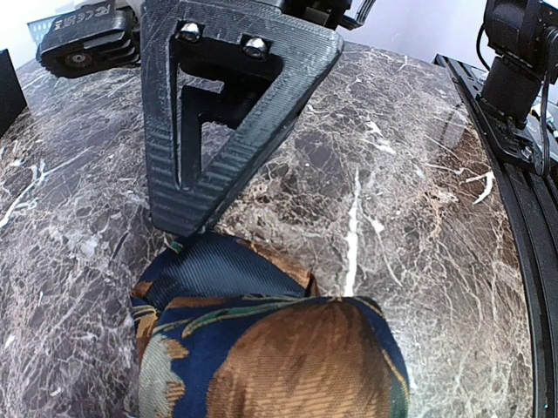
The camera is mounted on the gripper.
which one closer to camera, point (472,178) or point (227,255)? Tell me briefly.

I'd say point (227,255).

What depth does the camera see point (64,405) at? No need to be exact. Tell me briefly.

It's 85 mm away.

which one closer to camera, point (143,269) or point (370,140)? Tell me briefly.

point (143,269)

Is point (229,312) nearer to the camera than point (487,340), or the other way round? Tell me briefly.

Looks like point (229,312).

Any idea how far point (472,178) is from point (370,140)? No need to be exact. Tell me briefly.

The distance is about 86 mm.

